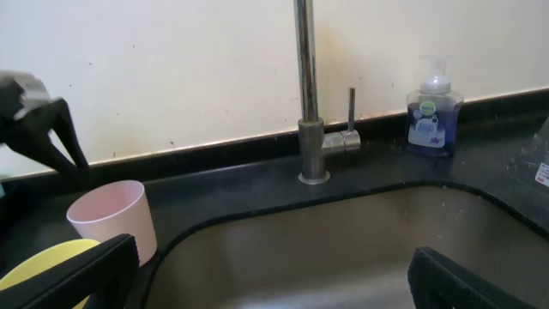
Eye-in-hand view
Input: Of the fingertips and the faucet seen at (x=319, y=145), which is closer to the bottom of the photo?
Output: The fingertips are closer to the bottom edge than the faucet seen at (x=319, y=145).
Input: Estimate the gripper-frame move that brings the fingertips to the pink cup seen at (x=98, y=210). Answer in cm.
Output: In the gripper frame, the offset from the fingertips to the pink cup seen at (x=98, y=210) is 20 centimeters to the left, 13 centimeters down and 18 centimeters forward.
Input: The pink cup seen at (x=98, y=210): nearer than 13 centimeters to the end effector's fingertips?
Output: No.
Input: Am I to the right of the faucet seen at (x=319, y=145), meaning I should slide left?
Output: No.
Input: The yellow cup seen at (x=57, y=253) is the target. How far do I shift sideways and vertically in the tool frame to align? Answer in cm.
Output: It's 18 centimeters to the left and 11 centimeters down.
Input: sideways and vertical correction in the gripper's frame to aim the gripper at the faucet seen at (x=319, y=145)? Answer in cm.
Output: To center the faucet seen at (x=319, y=145) on the tool axis, the gripper moves 6 centimeters to the right and 11 centimeters down.
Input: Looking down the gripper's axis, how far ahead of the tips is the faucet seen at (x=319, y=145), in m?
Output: Something like 0.31 meters.
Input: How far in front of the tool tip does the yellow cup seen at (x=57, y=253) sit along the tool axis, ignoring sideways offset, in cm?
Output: Approximately 9 centimeters.
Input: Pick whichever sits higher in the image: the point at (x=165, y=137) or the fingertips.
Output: The point at (x=165, y=137) is higher in the image.
